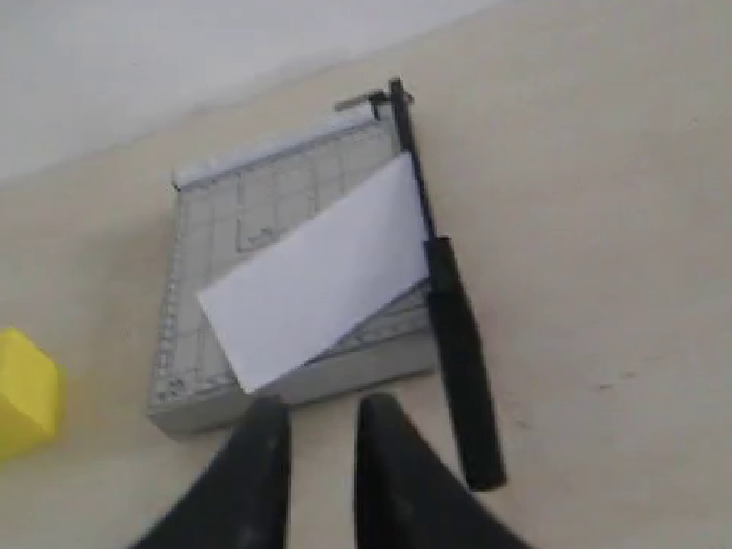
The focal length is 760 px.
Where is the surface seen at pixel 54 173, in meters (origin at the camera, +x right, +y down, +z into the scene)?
(-0.315, -0.103, 0.751)

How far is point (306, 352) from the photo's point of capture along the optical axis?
0.43 metres

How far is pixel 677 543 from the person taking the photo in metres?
0.35

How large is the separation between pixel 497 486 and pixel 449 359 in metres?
0.06

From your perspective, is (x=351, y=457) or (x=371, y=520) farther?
(x=351, y=457)

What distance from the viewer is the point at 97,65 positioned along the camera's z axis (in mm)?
678

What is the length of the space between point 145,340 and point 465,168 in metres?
0.26

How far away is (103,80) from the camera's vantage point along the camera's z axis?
0.69 metres

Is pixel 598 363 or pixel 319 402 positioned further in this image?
pixel 319 402

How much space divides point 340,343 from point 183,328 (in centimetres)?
11.7

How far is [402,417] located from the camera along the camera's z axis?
0.360 feet

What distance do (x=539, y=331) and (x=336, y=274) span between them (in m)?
0.12

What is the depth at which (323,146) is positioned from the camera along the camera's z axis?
0.56 metres

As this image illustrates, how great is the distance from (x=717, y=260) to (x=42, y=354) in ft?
1.42

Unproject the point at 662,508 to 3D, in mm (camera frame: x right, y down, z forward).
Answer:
(133, 105, 357)

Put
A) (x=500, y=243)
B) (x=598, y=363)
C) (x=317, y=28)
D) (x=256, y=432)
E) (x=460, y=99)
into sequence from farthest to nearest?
(x=317, y=28) > (x=460, y=99) > (x=500, y=243) > (x=598, y=363) > (x=256, y=432)

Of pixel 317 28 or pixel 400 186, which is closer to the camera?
pixel 400 186

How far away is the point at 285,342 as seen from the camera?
0.44 meters

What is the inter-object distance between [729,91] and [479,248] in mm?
191

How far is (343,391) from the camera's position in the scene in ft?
1.47

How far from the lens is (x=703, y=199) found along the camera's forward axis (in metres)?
0.46

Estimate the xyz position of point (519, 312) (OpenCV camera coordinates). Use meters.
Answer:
(0.089, 0.022, 0.448)

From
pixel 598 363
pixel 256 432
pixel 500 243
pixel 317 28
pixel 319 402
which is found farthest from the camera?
pixel 317 28
